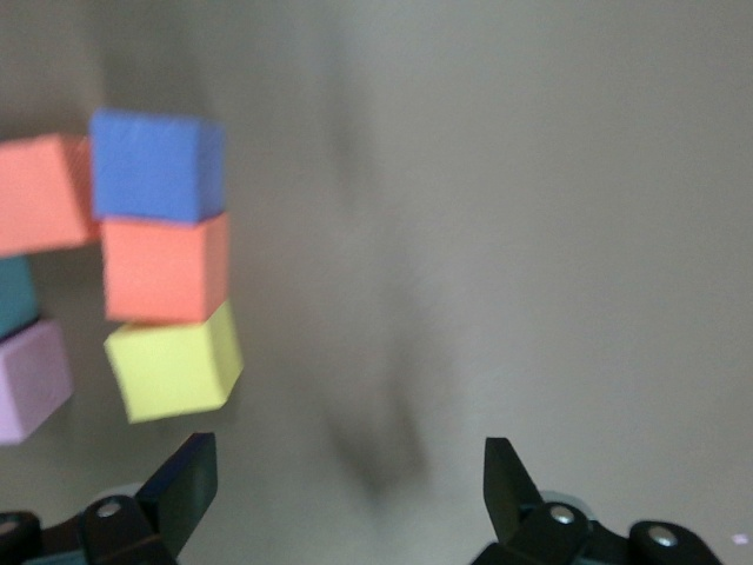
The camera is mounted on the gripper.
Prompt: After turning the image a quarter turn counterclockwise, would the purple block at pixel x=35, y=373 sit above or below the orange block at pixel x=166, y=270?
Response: Below

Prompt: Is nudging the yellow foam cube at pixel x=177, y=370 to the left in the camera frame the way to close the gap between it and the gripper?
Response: No

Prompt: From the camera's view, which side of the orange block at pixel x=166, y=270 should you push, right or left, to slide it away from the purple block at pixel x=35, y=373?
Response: Left

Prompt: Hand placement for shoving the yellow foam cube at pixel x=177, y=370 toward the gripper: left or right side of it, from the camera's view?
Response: Left

